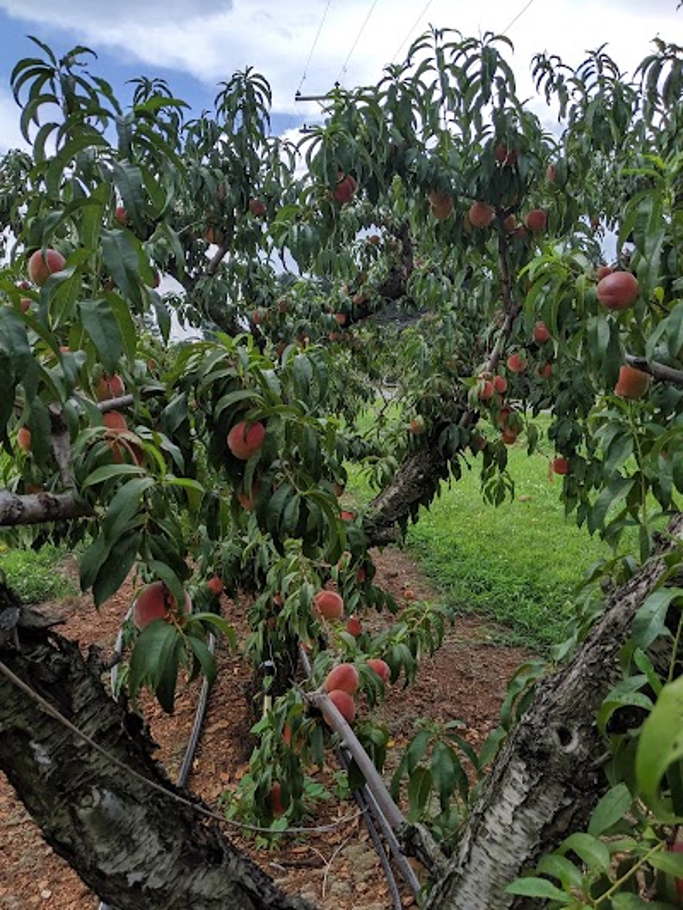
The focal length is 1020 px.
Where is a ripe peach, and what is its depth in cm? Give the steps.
Pixel: (156, 605)
Edge pixels: (134, 612), (186, 595)
Size in the image = √((186 - 134)² + (612 - 595)²) = 55 px
True size ≈ 8.1 cm
Depth = focal length · true size / size in the image = 1020 · 8.1 / 55 = 150.2 cm
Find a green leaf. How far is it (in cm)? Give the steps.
Pixel: (123, 262)
Edge pixels: (113, 229), (139, 308)
Size in the image = √((139 - 113)² + (308 - 229)²) = 83 px
True size ≈ 11.1 cm
Depth = focal length · true size / size in the image = 1020 · 11.1 / 83 = 136.4 cm
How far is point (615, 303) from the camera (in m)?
1.709
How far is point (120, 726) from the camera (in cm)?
148.6
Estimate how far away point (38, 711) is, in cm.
141.0
